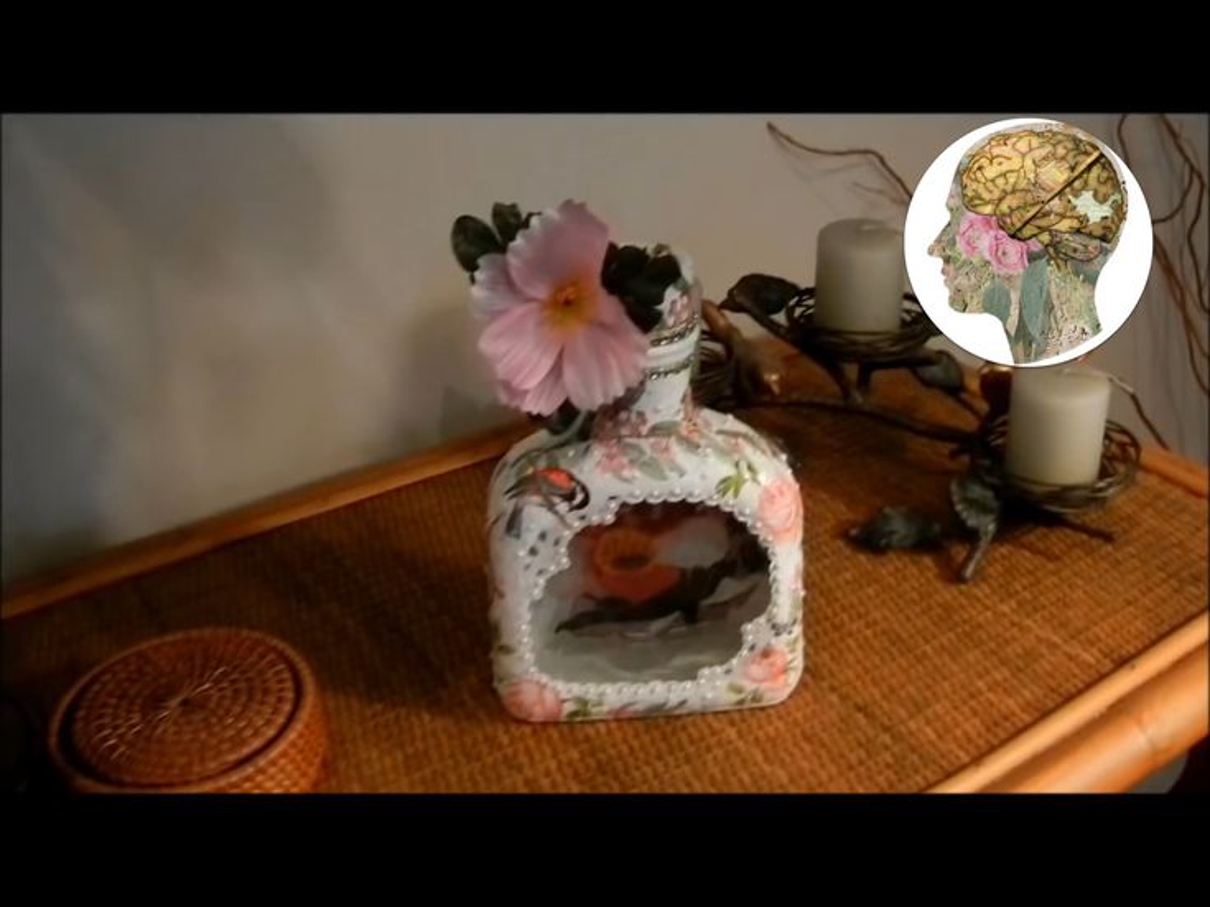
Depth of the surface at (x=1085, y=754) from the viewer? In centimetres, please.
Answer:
90 centimeters
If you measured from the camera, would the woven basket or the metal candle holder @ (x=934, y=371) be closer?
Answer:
the woven basket
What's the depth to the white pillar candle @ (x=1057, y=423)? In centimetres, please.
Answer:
103 centimeters
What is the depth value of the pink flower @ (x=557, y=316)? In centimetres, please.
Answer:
81 centimeters
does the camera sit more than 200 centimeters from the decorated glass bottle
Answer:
no
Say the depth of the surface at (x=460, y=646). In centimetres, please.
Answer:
97 centimeters
